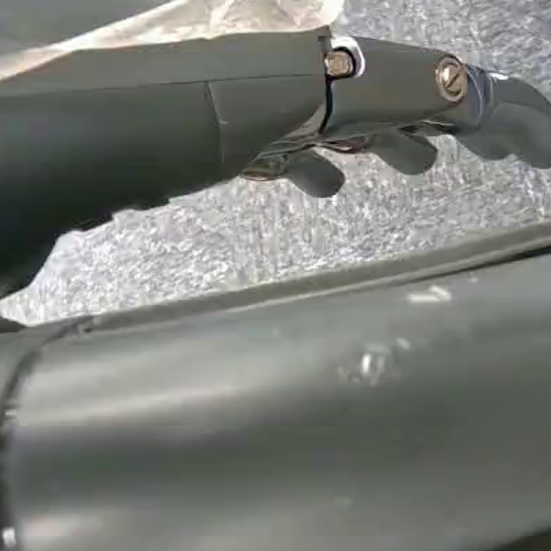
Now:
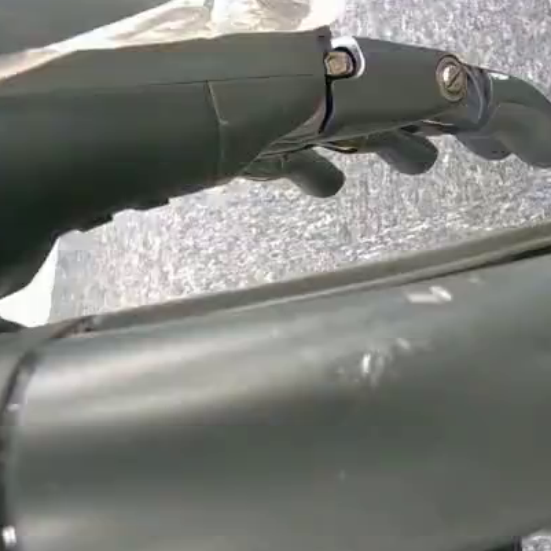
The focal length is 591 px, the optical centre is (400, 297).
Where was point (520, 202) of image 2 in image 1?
[407, 231]
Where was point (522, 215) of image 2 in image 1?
[411, 242]
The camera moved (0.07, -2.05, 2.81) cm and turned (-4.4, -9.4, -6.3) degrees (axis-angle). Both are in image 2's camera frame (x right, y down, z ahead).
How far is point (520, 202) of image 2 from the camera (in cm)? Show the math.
In image 1: (407, 231)
Lens distortion: small
Corrected for the turn = (407, 231) rotated by (4.4, 9.4, 6.3) degrees = (516, 190)
Disparity in y = 190 - 202 = -12 px
Pixels from centre = 190 - 297 = -107 px
Depth = (focal length * move down - pixels from centre * move ahead) / disparity = (591 * (-2.05) - (-107) * 2.81) / (-12) = (-1211.55 - (-300.67)) / (-12) = -910.88 / (-12) = 75.9 cm
